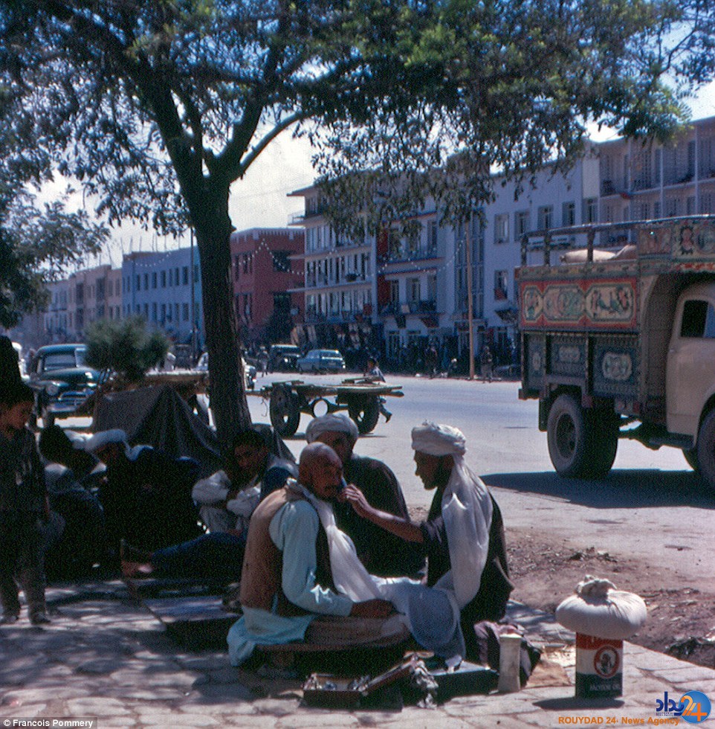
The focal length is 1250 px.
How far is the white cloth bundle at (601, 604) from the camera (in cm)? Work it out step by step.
Edges: (555, 611), (647, 611)
True span ≈ 38.8 cm
Span in the image = 647 - 555 = 92 px
Distance = focal length × true span / span in the image = 1250 × 38.8 / 92 = 527.2 cm
